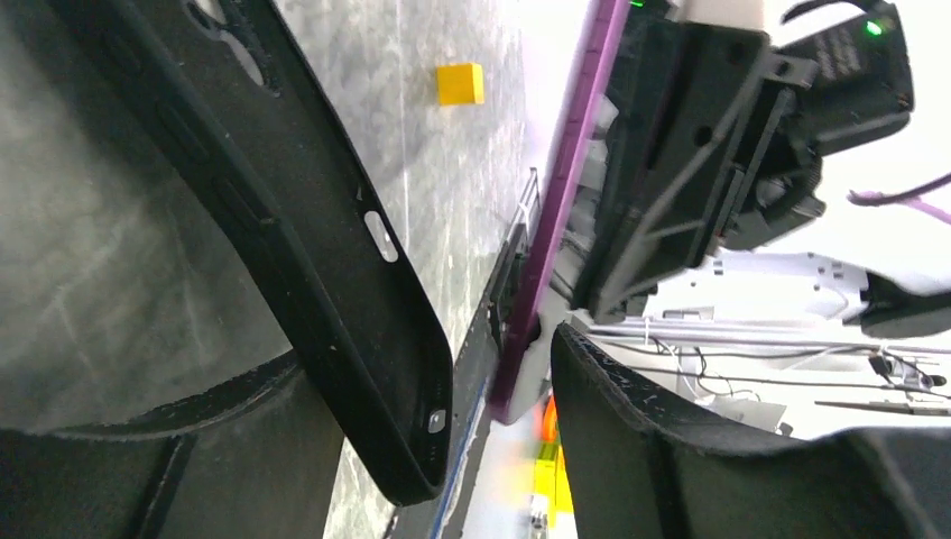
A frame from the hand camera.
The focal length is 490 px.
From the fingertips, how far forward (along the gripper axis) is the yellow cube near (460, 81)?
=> 21.6 cm
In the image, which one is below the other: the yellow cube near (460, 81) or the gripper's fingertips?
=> the gripper's fingertips
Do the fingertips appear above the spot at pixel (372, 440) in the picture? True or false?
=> true
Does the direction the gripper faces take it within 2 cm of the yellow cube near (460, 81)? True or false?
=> false
